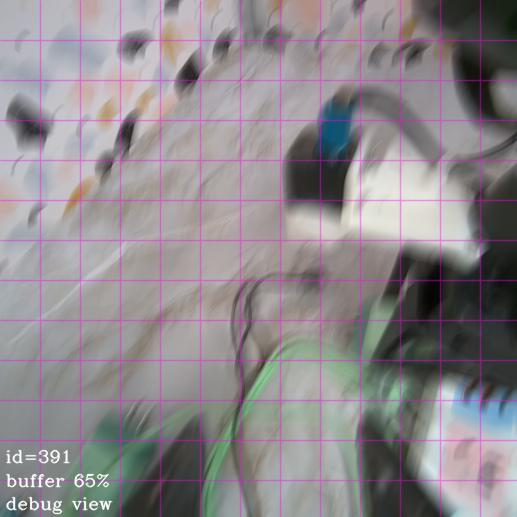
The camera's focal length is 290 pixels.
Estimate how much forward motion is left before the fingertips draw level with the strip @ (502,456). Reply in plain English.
That'd be 1.7 inches.
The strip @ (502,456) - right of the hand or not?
Yes.
